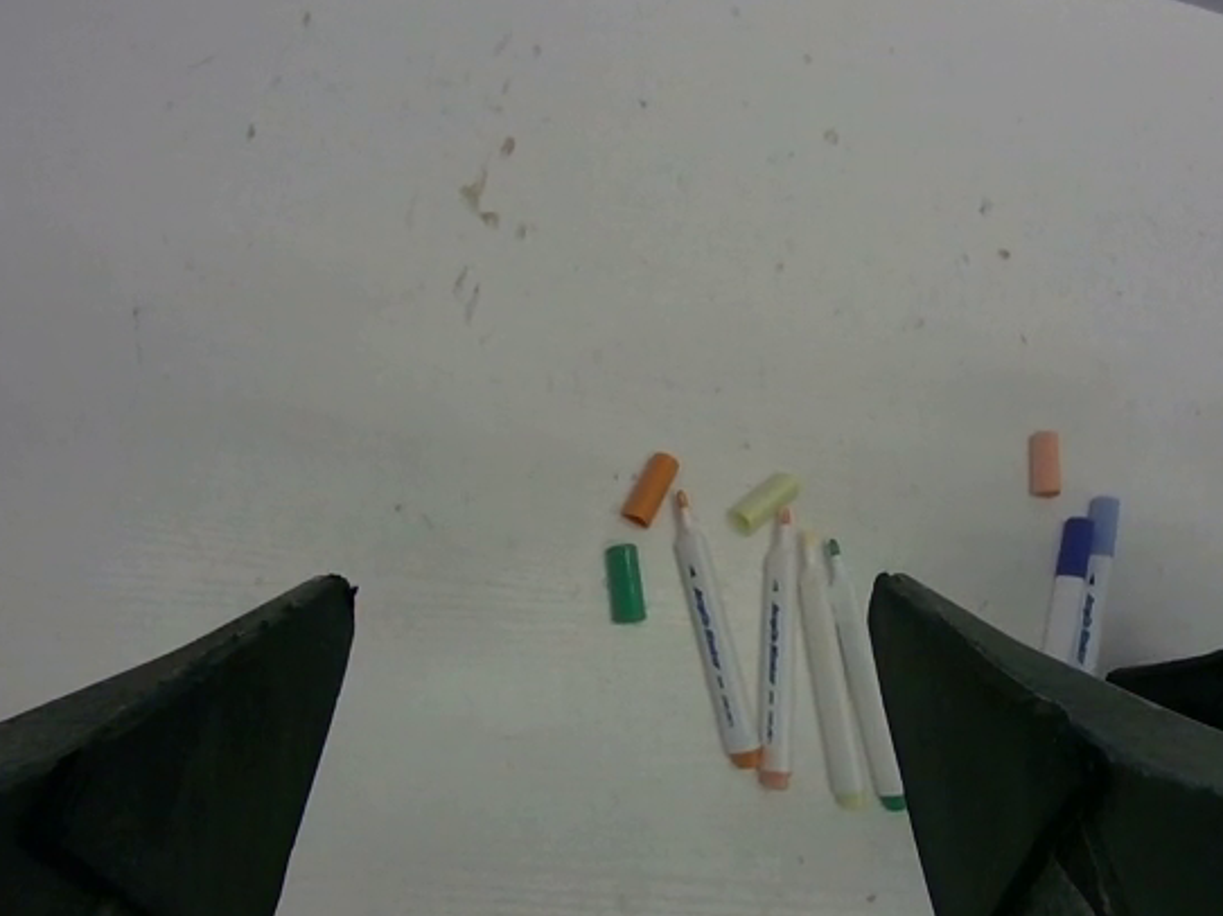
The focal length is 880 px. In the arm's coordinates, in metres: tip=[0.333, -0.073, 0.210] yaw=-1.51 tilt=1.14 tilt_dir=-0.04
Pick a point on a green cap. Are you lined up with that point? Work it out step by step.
Green cap: pixel (623, 571)
Spot straight below the gripper: (517, 653)
Error right in the image ≈ 0.040 m
Error up in the image ≈ 0.033 m
Image right, in the arm's axes = (cos(yaw), sin(yaw)) = (cos(-1.51), sin(-1.51)) = (0.061, -0.998)
Image up, in the arm's axes = (-sin(yaw), cos(yaw)) = (0.998, 0.061)
Move = error right × image right + error up × image up = 0.040 × (0.061, -0.998) + 0.033 × (0.998, 0.061) = (0.035, -0.038) m
Goal = tip + move = (0.333, -0.073) + (0.035, -0.038) = (0.368, -0.111) m
Length of the move = √(0.035² + (-0.038)²) = 0.052 m
Lined up (within 0.02 m)? 0.052 ≥ 0.02, so no
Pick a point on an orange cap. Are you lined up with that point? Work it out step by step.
Orange cap: pixel (644, 504)
Spot straight below the gripper: (517, 653)
Error right in the image ≈ 0.048 m
Error up in the image ≈ 0.060 m
Image right, in the arm's axes = (cos(yaw), sin(yaw)) = (cos(-1.51), sin(-1.51)) = (0.061, -0.998)
Image up, in the arm's axes = (-sin(yaw), cos(yaw)) = (0.998, 0.061)
Move = error right × image right + error up × image up = 0.048 × (0.061, -0.998) + 0.060 × (0.998, 0.061) = (0.063, -0.044) m
Goal = tip + move = (0.333, -0.073) + (0.063, -0.044) = (0.396, -0.117) m
Length of the move = √(0.063² + (-0.044)²) = 0.077 m
Lined up (within 0.02 m)? 0.077 ≥ 0.02, so no
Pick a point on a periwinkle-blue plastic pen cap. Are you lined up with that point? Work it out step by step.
Periwinkle-blue plastic pen cap: pixel (1075, 549)
Spot straight below the gripper: (517, 653)
Error right in the image ≈ 0.255 m
Error up in the image ≈ 0.052 m
Image right, in the arm's axes = (cos(yaw), sin(yaw)) = (cos(-1.51), sin(-1.51)) = (0.061, -0.998)
Image up, in the arm's axes = (-sin(yaw), cos(yaw)) = (0.998, 0.061)
Move = error right × image right + error up × image up = 0.255 × (0.061, -0.998) + 0.052 × (0.998, 0.061) = (0.067, -0.251) m
Goal = tip + move = (0.333, -0.073) + (0.067, -0.251) = (0.400, -0.324) m
Length of the move = √(0.067² + (-0.251)²) = 0.260 m
Lined up (within 0.02 m)? 0.260 ≥ 0.02, so no
